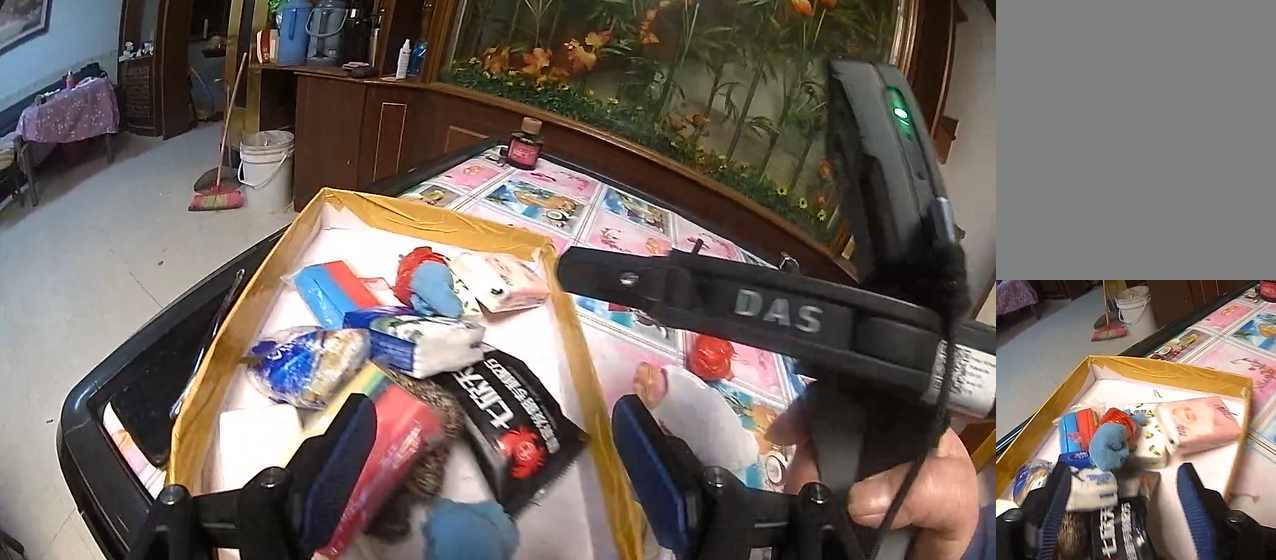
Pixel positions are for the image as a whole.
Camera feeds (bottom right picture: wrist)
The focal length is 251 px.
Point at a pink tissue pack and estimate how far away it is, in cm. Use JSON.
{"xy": [1201, 424], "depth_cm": 23.0}
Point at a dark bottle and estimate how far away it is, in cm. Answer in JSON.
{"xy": [1272, 284], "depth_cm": 40.3}
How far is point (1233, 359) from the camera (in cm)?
33.9
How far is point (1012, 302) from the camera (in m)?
3.11
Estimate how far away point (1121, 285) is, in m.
2.03
